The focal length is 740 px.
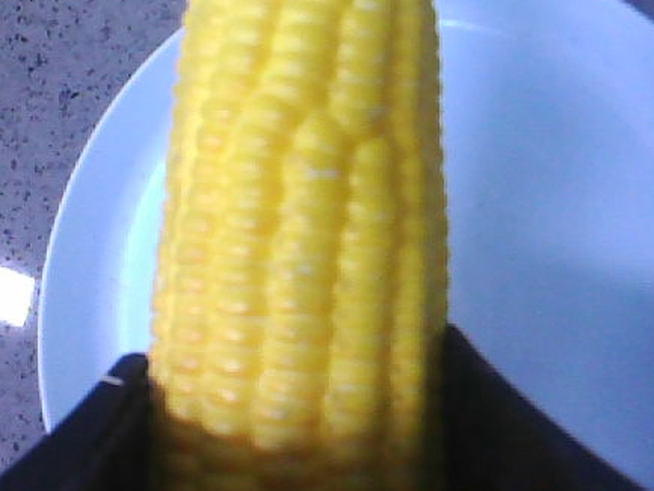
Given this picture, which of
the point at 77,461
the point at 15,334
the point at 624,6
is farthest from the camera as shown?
the point at 15,334

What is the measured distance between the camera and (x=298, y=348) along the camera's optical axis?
8.6 centimetres

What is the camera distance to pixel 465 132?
18.9 centimetres

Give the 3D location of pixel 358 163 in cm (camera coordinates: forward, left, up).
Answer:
(9.0, -0.4, 1.0)

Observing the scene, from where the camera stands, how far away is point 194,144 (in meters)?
0.09

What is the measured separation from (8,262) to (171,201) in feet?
0.55

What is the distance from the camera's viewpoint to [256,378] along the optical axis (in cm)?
8.6

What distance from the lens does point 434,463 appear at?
0.08 m

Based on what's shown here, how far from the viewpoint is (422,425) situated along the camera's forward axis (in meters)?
0.09

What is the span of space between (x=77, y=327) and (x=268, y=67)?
14.1cm

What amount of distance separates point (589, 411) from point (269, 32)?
0.12 metres

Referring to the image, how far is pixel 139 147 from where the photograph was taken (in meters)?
0.21

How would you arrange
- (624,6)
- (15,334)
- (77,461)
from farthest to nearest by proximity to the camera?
1. (15,334)
2. (624,6)
3. (77,461)

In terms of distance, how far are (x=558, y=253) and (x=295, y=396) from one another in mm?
108

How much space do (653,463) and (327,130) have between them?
119 millimetres

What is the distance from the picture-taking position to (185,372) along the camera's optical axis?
89 millimetres

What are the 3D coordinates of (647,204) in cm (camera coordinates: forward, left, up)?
(16.6, -6.9, 0.9)

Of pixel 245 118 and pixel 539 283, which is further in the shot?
pixel 539 283

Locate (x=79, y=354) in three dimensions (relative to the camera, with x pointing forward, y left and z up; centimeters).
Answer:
(20.7, 6.9, -3.0)

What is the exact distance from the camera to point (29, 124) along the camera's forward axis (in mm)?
246

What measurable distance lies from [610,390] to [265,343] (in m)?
0.11

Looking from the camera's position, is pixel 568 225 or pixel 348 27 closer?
pixel 348 27

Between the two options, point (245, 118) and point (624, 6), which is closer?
point (245, 118)
